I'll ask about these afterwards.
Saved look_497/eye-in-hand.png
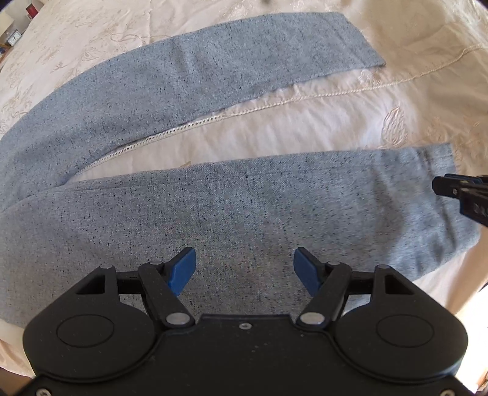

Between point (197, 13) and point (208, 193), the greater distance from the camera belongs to point (197, 13).
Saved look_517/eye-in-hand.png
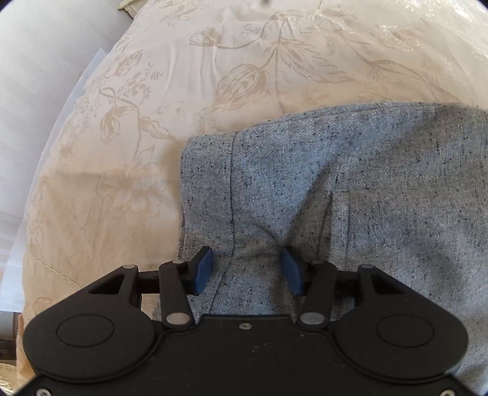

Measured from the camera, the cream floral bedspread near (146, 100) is 0.206 metres away.
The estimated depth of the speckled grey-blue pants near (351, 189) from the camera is 0.112 metres.
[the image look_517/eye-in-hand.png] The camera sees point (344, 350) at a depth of 0.044 metres.
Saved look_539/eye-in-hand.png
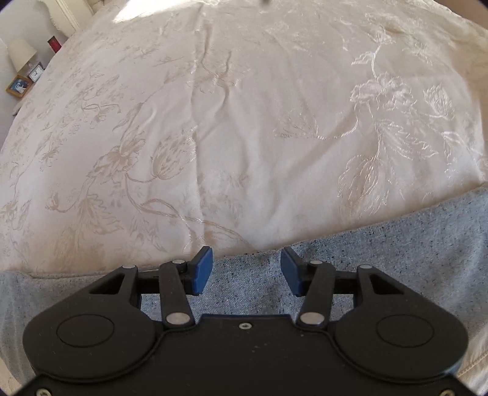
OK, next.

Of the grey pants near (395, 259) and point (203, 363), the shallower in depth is point (203, 363).
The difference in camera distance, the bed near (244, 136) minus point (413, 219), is 0.062 metres.
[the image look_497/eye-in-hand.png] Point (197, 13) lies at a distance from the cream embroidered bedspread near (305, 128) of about 0.292 metres.
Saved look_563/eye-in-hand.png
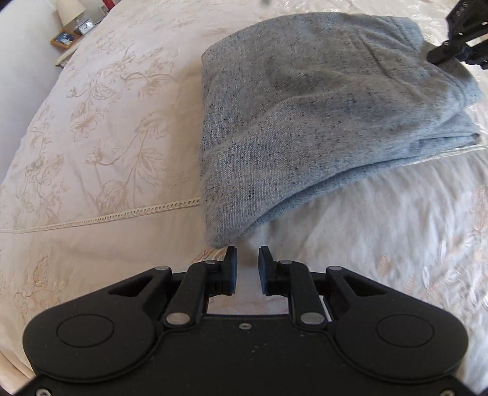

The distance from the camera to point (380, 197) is 0.169 metres.
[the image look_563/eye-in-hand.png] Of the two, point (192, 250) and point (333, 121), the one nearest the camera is point (333, 121).
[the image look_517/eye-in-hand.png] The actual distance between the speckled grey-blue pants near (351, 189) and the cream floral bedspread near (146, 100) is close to 0.211 metres.
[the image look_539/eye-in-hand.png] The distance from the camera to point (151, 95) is 0.268 metres.
